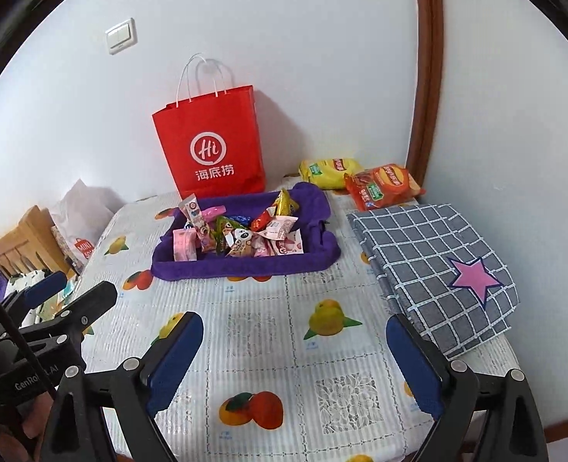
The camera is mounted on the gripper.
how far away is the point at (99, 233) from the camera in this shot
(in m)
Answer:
0.595 m.
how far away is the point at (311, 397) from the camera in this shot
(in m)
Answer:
0.240 m.
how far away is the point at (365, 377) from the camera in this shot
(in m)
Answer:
0.250 m.
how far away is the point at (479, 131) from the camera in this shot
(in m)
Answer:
0.371 m.
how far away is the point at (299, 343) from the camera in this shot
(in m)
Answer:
0.300 m.
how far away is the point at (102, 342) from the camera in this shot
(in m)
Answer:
0.304 m.
